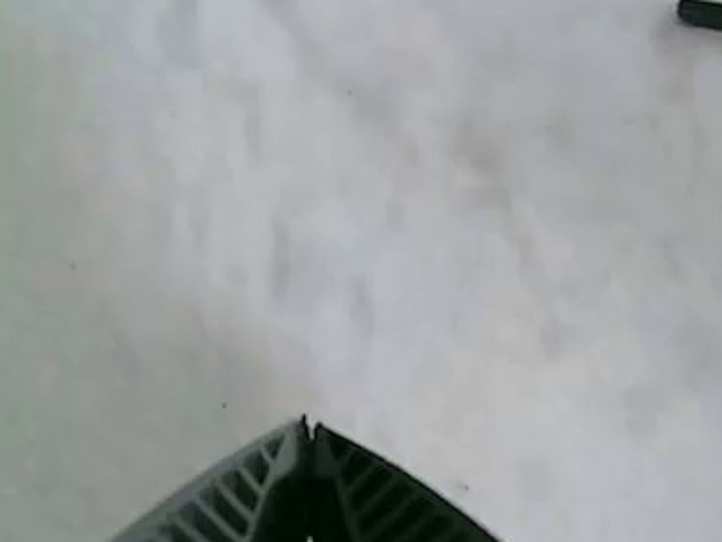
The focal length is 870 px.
Q: Which has the lower depth value, pixel x=79, y=150 or pixel x=630, y=106? Format: JSON
A: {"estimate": "pixel x=630, y=106"}
Q: Which has the lower depth value, pixel x=717, y=175 or pixel x=352, y=541? Format: JSON
A: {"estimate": "pixel x=352, y=541"}
Q: Which has the lower depth value, pixel x=108, y=110 or pixel x=431, y=492? Format: JSON
A: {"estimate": "pixel x=431, y=492"}
Q: How far into the scene is pixel x=475, y=212, counting from the camera (inches)? A rough figure will do. Format: JSON
A: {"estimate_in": 6}
Q: Distance from pixel x=108, y=110 to pixel x=475, y=212 (inches)? A rough figure will do. Format: JSON
A: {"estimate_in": 3}
Q: If you stretched a string from pixel x=79, y=150 straight to pixel x=352, y=541, how long would it be (inches)? A rough figure will do. Format: JSON
A: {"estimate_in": 4}
